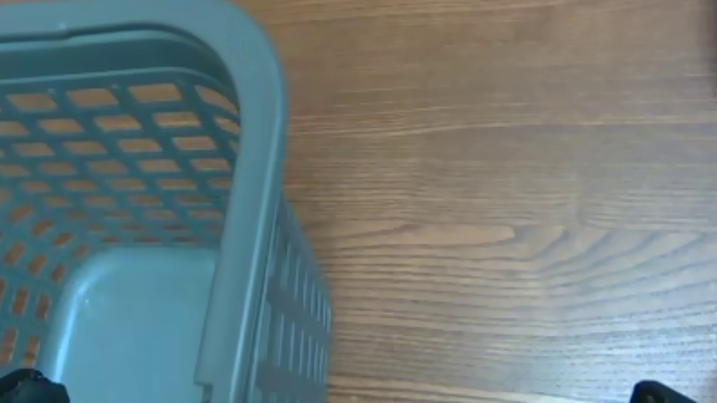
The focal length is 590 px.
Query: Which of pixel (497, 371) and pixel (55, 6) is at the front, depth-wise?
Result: pixel (55, 6)
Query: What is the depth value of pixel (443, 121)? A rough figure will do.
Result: 51 cm
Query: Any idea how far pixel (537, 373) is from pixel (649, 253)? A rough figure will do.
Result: 12 cm
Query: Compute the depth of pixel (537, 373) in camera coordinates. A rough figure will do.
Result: 42 cm
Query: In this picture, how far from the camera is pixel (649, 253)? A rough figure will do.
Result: 43 cm
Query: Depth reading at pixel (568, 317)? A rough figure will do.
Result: 43 cm
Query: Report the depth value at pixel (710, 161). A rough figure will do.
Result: 45 cm
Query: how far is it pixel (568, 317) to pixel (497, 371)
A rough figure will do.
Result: 6 cm
